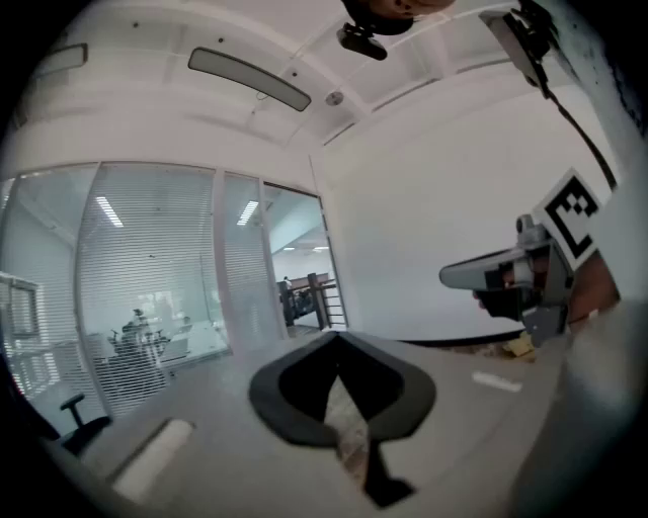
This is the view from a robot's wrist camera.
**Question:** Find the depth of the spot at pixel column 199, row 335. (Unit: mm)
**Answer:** 752

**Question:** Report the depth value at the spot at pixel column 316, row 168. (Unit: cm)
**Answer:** 214.0

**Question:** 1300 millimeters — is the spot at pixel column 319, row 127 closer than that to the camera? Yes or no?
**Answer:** no

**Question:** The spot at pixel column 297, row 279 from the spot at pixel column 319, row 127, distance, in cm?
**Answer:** 250.2

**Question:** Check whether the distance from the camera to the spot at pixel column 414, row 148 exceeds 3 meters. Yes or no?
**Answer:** no

